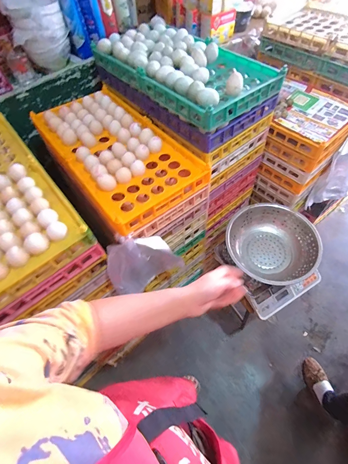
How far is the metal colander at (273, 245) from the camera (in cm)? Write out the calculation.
Edge pixels: (225, 244), (322, 244)
True size: about 36.0 cm
Apparent size = 322 - 225 = 97 px
Focal length: about 240 px
Depth = focal length * true size / apparent size = 240 * 36.0 / 97 = 89.1 cm
